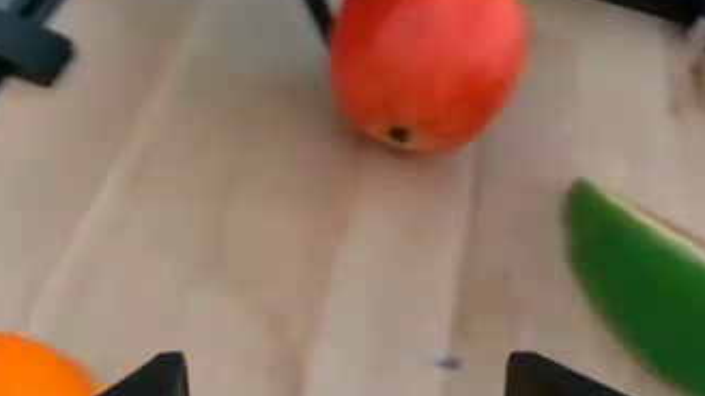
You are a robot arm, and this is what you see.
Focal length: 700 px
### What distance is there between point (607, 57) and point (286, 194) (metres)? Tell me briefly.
Close to 0.20 m.

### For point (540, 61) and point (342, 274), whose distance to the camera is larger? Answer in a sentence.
My answer is point (540, 61).

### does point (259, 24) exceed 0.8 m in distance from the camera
no

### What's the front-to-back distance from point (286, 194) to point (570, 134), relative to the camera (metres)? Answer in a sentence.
My estimate is 0.06 m.

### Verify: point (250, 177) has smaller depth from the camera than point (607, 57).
yes

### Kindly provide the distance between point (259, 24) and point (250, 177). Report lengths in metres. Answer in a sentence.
That's roughly 0.09 m.

